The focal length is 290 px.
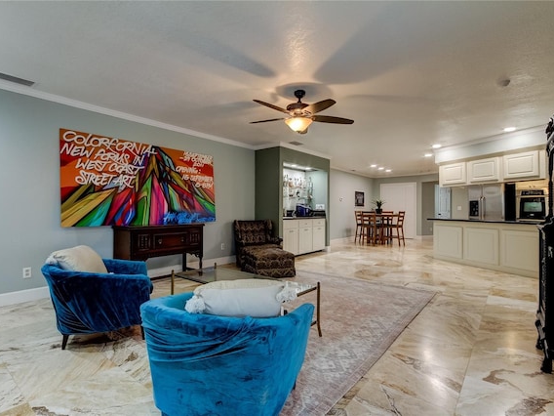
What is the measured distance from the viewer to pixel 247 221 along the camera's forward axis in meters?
5.85

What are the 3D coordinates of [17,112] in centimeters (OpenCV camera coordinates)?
(-305, -112, 344)

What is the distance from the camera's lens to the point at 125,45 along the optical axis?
99.5 inches

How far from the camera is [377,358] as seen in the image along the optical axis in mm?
2158

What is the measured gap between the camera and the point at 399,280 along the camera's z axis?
14.8ft

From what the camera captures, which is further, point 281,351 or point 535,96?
point 535,96

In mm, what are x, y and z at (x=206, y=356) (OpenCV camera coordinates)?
(-305, 644, 1250)

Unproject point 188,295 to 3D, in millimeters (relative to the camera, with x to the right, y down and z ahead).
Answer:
(-540, 536, 1775)

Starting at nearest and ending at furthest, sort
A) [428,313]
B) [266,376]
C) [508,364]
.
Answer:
1. [266,376]
2. [508,364]
3. [428,313]

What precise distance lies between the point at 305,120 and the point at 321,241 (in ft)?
14.8

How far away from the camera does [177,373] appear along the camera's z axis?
4.38 feet

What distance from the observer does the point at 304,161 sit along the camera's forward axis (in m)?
6.72

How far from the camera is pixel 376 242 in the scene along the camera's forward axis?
929 centimetres

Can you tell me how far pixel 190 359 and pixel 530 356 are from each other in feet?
8.47

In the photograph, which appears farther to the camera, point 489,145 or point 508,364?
point 489,145

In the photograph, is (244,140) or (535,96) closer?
(535,96)

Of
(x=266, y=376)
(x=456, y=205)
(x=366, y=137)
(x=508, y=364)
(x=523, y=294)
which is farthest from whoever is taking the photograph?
(x=456, y=205)

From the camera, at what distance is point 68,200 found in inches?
148

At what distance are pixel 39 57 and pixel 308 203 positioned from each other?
612 cm

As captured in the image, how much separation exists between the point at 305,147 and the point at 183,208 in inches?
122

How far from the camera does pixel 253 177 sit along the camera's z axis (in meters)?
6.40

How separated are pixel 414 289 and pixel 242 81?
11.6 feet

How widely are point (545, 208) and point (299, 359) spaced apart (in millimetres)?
6028
